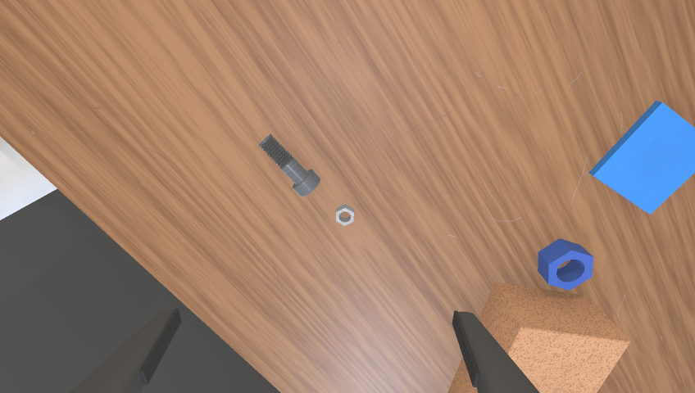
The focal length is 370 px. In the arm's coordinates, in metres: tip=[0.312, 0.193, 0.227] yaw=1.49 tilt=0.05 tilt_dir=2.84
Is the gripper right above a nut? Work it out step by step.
Nut: at (342, 219)
Going straight down, the gripper lands at: (330, 168)
Offset right in the image ≈ 0.007 m
Offset up in the image ≈ -0.039 m
Image right, in the arm's axes = (cos(yaw), sin(yaw)) = (cos(1.49), sin(1.49)) = (0.081, 0.997)
Image up, in the arm's axes = (-sin(yaw), cos(yaw)) = (-0.997, 0.081)
Move = offset right × image right + offset up × image up = 0.007 × (0.081, 0.997) + (-0.039) × (-0.997, 0.081) = (0.039, 0.004) m
Goal = tip + move = (0.312, 0.193) + (0.039, 0.004) = (0.351, 0.197) m
Length of the move = √(0.039² + 0.004²) = 0.039 m
Lined up (within 0.02 m)? 0.039 ≥ 0.02, so no
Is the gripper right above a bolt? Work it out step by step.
Bolt: at (291, 167)
Going straight down, the gripper lands at: (330, 168)
Offset right in the image ≈ -0.026 m
Offset up in the image ≈ 0.006 m
Image right, in the arm's axes = (cos(yaw), sin(yaw)) = (cos(1.49), sin(1.49)) = (0.081, 0.997)
Image up, in the arm's axes = (-sin(yaw), cos(yaw)) = (-0.997, 0.081)
Move = offset right × image right + offset up × image up = -0.026 × (0.081, 0.997) + 0.006 × (-0.997, 0.081) = (-0.008, -0.025) m
Goal = tip + move = (0.312, 0.193) + (-0.008, -0.025) = (0.304, 0.168) m
Length of the move = √((-0.008)² + (-0.025)²) = 0.026 m
Lined up (within 0.02 m)? 0.026 ≥ 0.02, so no
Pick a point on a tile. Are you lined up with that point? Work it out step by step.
Tile: at (650, 158)
Going straight down, the gripper lands at: (330, 168)
Offset right in the image ≈ 0.217 m
Offset up in the image ≈ 0.010 m
Image right, in the arm's axes = (cos(yaw), sin(yaw)) = (cos(1.49), sin(1.49)) = (0.081, 0.997)
Image up, in the arm's axes = (-sin(yaw), cos(yaw)) = (-0.997, 0.081)
Move = offset right × image right + offset up × image up = 0.217 × (0.081, 0.997) + 0.010 × (-0.997, 0.081) = (0.008, 0.217) m
Goal = tip + move = (0.312, 0.193) + (0.008, 0.217) = (0.320, 0.410) m
Length of the move = √(0.008² + 0.217²) = 0.217 m
Lined up (within 0.02 m)? 0.217 ≥ 0.02, so no
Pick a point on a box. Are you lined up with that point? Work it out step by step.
Box: at (550, 339)
Going straight down, the gripper lands at: (330, 168)
Offset right in the image ≈ 0.153 m
Offset up in the image ≈ -0.108 m
Image right, in the arm's axes = (cos(yaw), sin(yaw)) = (cos(1.49), sin(1.49)) = (0.081, 0.997)
Image up, in the arm's axes = (-sin(yaw), cos(yaw)) = (-0.997, 0.081)
Move = offset right × image right + offset up × image up = 0.153 × (0.081, 0.997) + (-0.108) × (-0.997, 0.081) = (0.120, 0.144) m
Goal = tip + move = (0.312, 0.193) + (0.120, 0.144) = (0.432, 0.337) m
Length of the move = √(0.120² + 0.144²) = 0.187 m
Lined up (within 0.02 m)? 0.187 ≥ 0.02, so no
